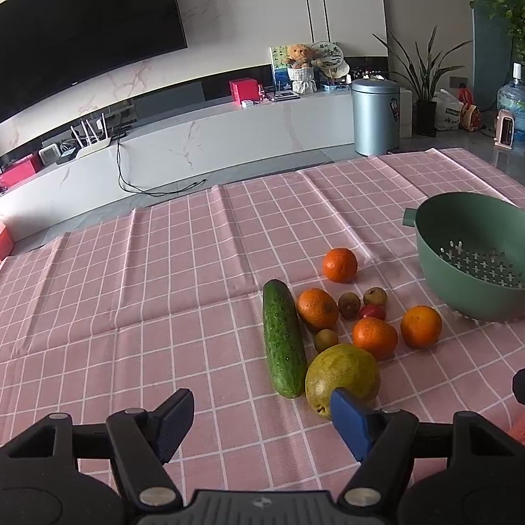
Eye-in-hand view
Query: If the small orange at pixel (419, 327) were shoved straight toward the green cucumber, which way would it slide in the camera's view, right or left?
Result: left
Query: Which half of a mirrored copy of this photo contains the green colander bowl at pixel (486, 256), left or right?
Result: left
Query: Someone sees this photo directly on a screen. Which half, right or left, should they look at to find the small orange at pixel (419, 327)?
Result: right
